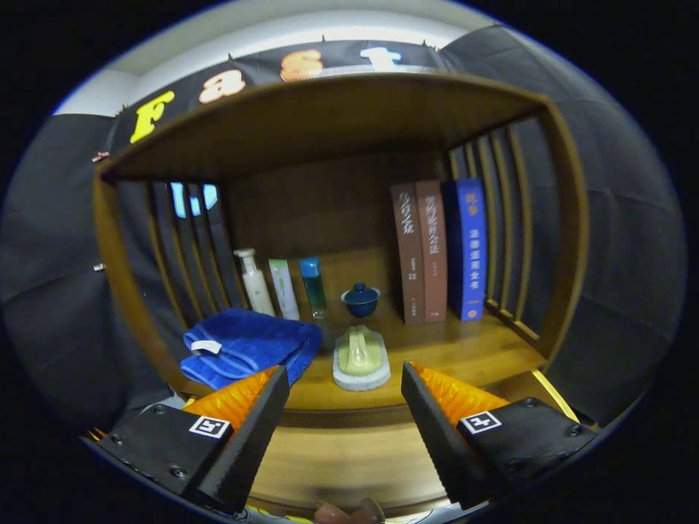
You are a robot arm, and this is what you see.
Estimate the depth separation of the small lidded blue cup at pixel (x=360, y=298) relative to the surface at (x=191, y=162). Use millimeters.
164
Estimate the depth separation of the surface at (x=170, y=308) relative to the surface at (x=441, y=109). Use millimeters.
684
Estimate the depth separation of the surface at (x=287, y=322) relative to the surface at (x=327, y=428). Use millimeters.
118
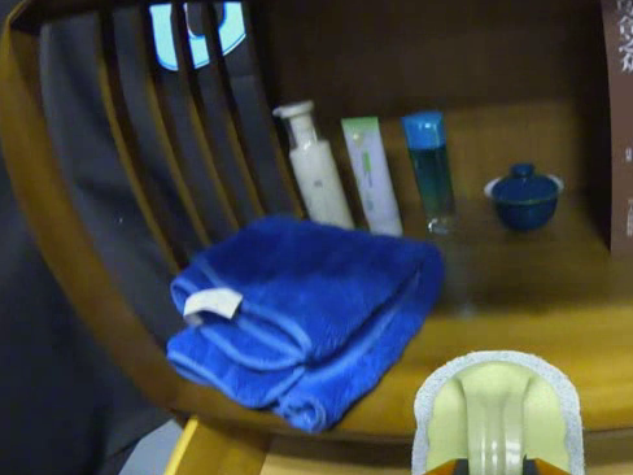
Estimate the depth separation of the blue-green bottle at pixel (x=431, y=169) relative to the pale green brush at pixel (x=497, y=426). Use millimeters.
279
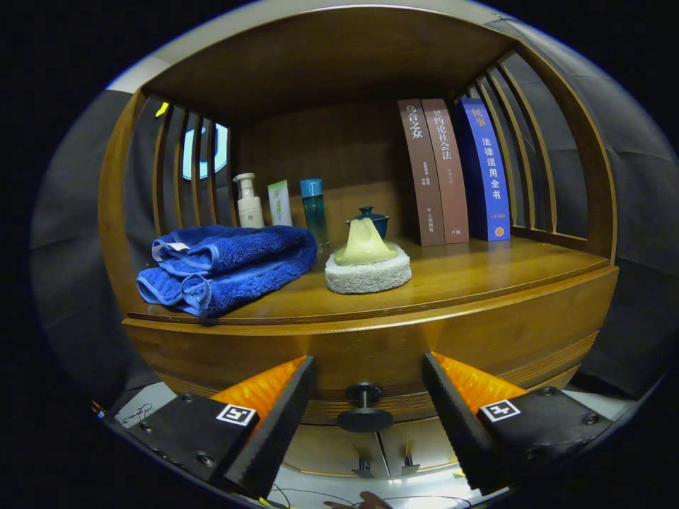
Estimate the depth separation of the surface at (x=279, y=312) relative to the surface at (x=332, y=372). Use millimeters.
29
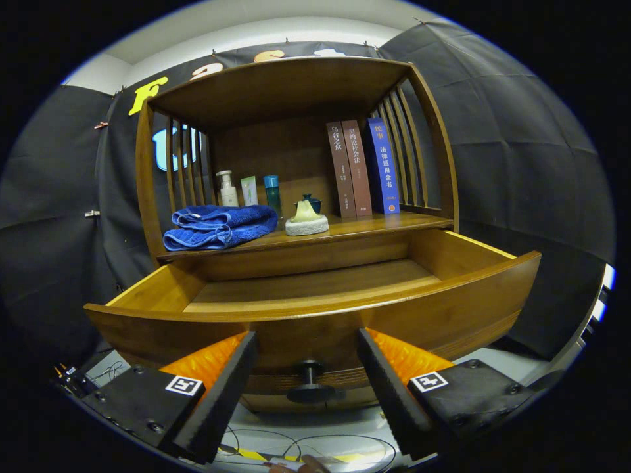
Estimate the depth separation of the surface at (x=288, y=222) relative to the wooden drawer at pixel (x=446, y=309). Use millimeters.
244
